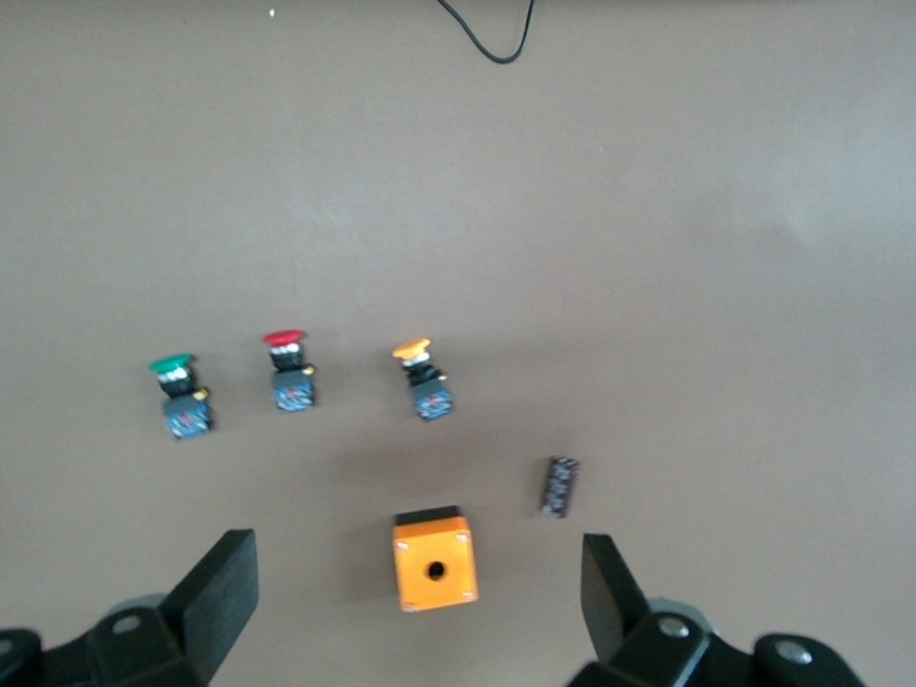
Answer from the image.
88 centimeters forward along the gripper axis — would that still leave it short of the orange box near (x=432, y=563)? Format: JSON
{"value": false}
